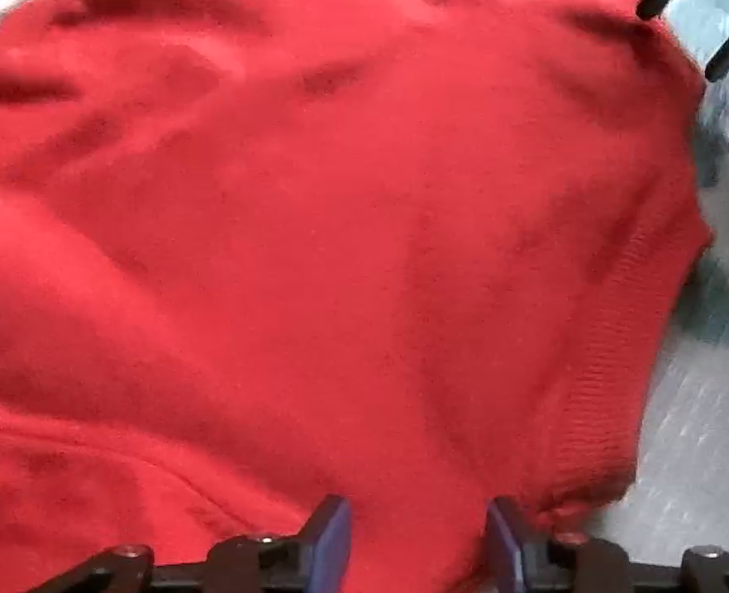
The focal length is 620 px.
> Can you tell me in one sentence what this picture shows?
A red knitted garment with a ribbed edge lies rumpled on a grey surface, with dark gripper fingers at the bottom of the view.
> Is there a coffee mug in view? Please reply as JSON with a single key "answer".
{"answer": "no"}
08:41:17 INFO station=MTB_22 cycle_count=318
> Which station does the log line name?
MTB_22
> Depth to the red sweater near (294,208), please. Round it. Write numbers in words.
twenty-two centimetres
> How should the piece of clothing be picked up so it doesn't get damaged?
Gently, without stretching the knit
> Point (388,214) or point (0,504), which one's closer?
point (0,504)
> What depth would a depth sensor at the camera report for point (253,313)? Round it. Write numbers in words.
twenty centimetres
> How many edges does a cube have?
12 edges
